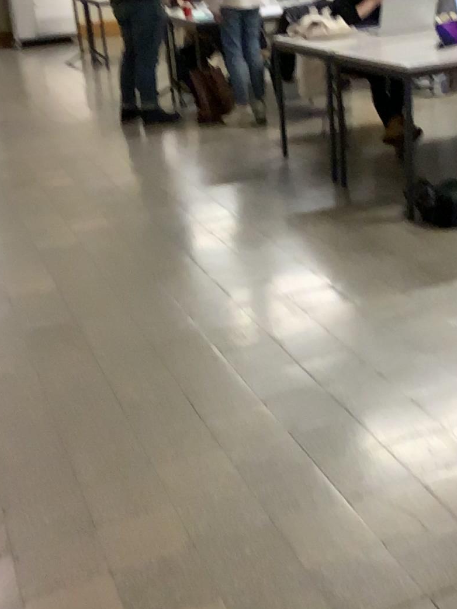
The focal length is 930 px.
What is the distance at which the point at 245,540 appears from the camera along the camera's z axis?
223cm

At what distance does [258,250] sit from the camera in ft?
13.8

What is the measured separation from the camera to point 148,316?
142 inches

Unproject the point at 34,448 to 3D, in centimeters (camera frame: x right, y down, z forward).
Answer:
(-56, 42, 276)

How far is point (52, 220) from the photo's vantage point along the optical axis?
4964 mm

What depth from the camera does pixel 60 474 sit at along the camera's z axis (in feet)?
8.55

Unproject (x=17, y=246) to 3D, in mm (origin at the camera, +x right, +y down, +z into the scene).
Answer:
(-1023, -281, 4604)

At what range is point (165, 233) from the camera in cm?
457

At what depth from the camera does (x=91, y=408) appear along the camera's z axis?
2.95 meters

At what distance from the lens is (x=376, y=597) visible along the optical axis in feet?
6.55

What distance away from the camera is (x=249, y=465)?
2.53 m

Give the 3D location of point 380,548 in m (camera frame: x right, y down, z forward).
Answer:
(0.35, 0.57, 2.14)

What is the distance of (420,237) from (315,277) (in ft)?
2.09
